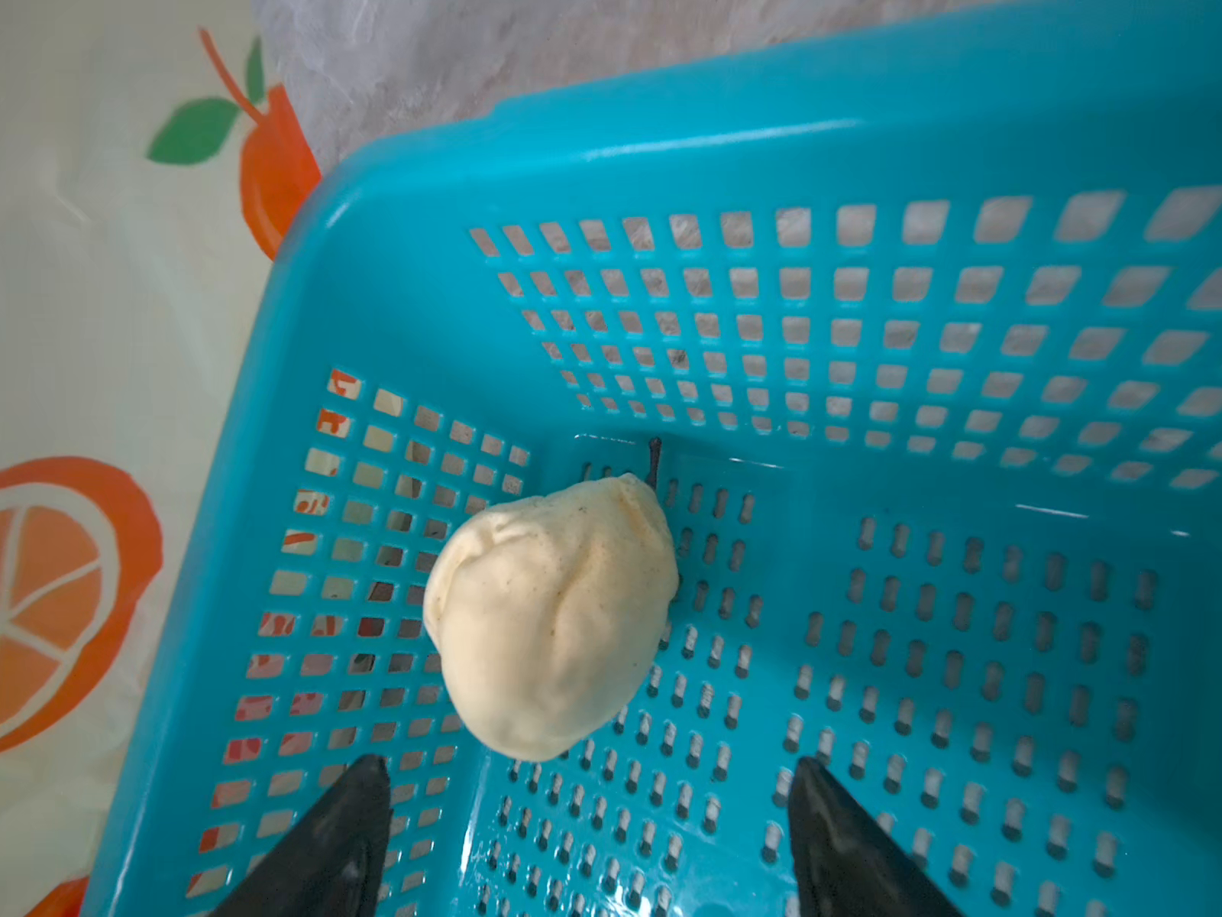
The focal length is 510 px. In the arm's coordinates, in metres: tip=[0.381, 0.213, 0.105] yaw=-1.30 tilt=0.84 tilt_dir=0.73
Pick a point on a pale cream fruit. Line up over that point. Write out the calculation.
Pale cream fruit: pixel (554, 618)
Where the gripper would land: (703, 711)
Gap right in the image ≈ -0.022 m
Gap up in the image ≈ 0.027 m
Image right, in the arm's axes = (cos(yaw), sin(yaw)) = (cos(-1.30), sin(-1.30)) = (0.267, -0.964)
Image up, in the arm's axes = (-sin(yaw), cos(yaw)) = (0.964, 0.267)
Move = gap right · image right + gap up · image up = -0.022 · (0.267, -0.964) + 0.027 · (0.964, 0.267) = (0.020, 0.028) m
Target = tip + move = (0.381, 0.213) + (0.020, 0.028) = (0.401, 0.241) m
Length of the move = √(0.020² + 0.028²) = 0.034 m
Lined up before moving (within 0.02 m)? 0.034 ≥ 0.02, so no
